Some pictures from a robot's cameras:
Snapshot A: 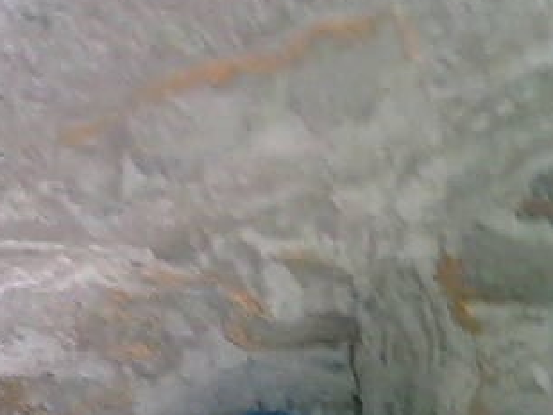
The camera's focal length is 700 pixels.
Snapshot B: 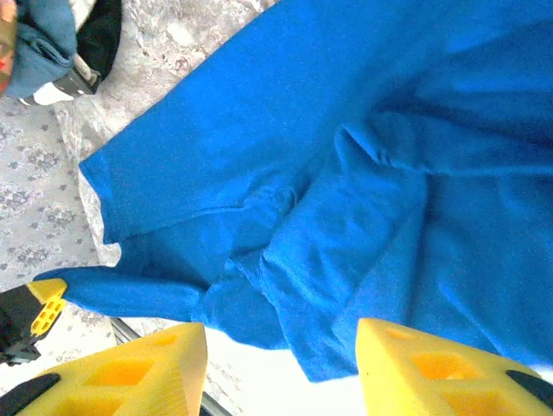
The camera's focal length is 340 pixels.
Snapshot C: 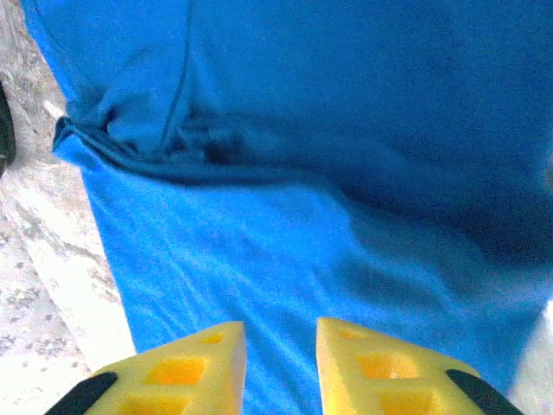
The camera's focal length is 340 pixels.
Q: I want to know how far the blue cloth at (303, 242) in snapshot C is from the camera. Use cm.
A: 11
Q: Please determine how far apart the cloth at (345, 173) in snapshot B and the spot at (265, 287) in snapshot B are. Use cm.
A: 12
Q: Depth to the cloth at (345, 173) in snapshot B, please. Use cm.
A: 18
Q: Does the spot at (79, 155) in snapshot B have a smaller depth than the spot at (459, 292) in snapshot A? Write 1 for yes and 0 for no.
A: 0
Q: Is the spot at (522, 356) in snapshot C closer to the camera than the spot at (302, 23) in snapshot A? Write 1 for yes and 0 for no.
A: 1
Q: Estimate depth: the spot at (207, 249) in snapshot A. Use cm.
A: 13
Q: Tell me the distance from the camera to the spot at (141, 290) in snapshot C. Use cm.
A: 23
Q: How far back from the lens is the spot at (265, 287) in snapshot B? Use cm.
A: 26
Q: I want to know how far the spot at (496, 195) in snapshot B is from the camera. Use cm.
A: 14
